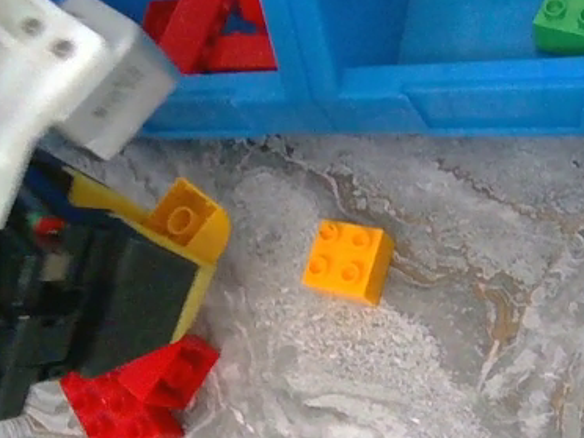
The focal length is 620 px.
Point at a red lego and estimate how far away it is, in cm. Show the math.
Location: (164, 377)
Endpoints: (136, 396), (217, 355)
Size in the image = sqrt((217 - 136)^2 + (396 - 355)^2) = 91 px
Actual size ≈ 4.1 cm
Depth = focal length * actual size / size in the image = 620 * 4.1 / 91 = 27.9 cm
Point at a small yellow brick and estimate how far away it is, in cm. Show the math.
Location: (352, 255)
Endpoints: (311, 249), (386, 270)
Size in the image = sqrt((386 - 311)^2 + (270 - 249)^2) = 78 px
Actual size ≈ 3.5 cm
Depth = focal length * actual size / size in the image = 620 * 3.5 / 78 = 27.8 cm
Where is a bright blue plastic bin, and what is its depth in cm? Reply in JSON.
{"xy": [393, 35], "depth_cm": 30.9}
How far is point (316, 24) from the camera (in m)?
0.238
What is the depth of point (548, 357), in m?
0.250
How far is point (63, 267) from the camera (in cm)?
19.4
